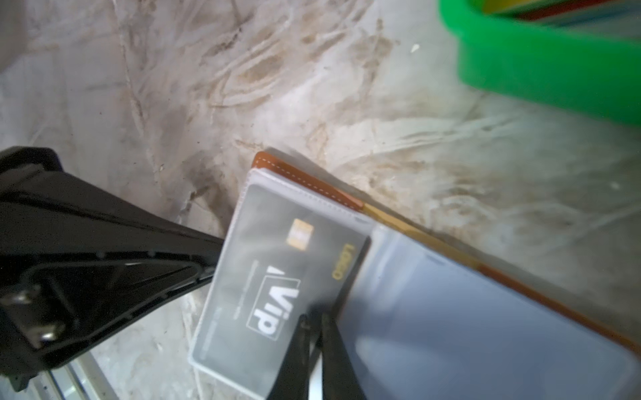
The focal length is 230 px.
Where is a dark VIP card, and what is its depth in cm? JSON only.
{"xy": [283, 272], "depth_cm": 9.6}
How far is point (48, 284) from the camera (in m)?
0.08
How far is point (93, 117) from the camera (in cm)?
17.6
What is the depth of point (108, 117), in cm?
16.8
